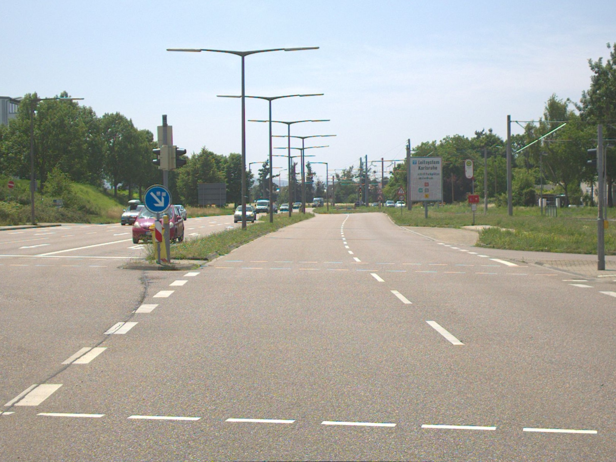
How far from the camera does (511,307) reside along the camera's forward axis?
64.9 ft

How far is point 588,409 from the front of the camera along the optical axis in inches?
390

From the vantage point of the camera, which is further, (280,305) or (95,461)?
(280,305)

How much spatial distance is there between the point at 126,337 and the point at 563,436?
7.48m

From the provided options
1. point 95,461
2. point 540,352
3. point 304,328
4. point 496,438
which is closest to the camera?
point 95,461

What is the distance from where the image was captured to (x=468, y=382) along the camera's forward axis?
11395 millimetres

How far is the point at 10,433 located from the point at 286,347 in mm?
5451

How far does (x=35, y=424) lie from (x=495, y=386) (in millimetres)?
3927

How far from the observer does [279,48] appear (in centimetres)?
6382

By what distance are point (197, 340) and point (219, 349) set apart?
0.90m

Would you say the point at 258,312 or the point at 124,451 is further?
the point at 258,312

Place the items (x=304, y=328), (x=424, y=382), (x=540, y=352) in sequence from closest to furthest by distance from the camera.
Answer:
(x=424, y=382)
(x=540, y=352)
(x=304, y=328)

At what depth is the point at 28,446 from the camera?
8.37 meters

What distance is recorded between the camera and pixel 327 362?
12727mm

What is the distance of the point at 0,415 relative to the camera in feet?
31.4

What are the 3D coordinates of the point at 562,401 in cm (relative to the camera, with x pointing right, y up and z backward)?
(200, -133, -1034)

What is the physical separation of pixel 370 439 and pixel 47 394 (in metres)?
3.18

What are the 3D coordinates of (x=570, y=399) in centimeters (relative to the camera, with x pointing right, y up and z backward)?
(209, -133, -1045)

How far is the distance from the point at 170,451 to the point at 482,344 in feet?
22.2

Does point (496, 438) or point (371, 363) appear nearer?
point (496, 438)

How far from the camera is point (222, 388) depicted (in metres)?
11.0

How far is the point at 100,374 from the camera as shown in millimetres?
11701

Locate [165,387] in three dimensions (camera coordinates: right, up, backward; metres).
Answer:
(-1.19, -1.29, -10.99)
